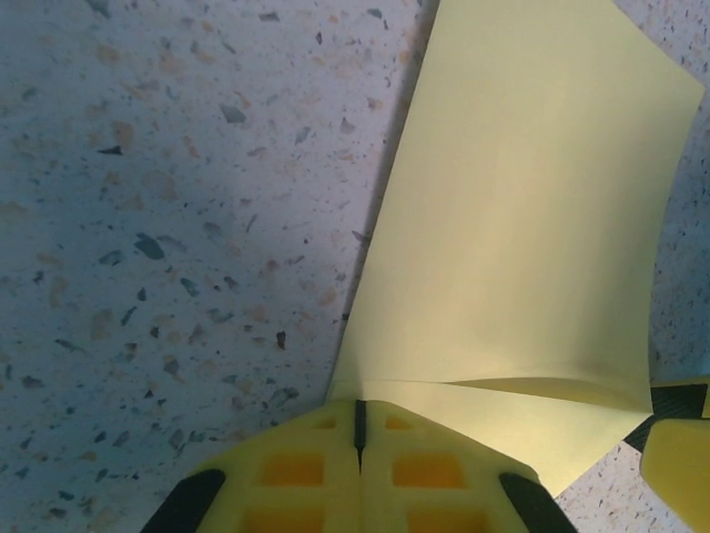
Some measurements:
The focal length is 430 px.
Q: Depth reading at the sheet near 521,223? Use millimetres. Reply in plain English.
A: The camera is 105 mm from the sheet near 521,223.
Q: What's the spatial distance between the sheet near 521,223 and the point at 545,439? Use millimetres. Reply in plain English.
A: About 63 mm.
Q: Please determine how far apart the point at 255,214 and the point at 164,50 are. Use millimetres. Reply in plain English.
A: It's about 30 mm.
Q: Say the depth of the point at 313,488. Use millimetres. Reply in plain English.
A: That's 60 mm.
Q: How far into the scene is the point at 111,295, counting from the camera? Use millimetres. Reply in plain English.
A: I'd estimate 71 mm.
